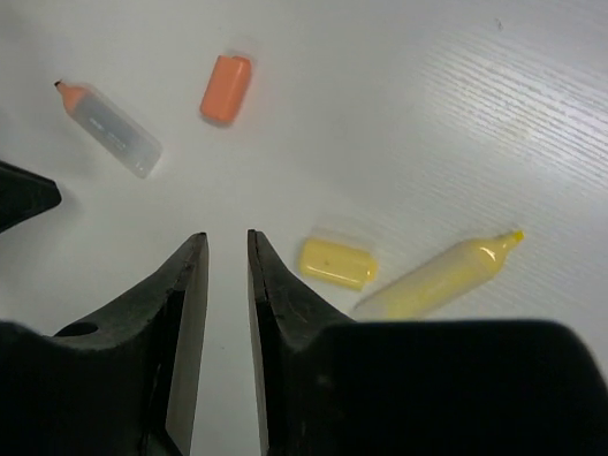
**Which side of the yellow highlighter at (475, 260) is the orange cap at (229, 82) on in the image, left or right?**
Left.

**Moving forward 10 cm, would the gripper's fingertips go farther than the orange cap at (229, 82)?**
No.

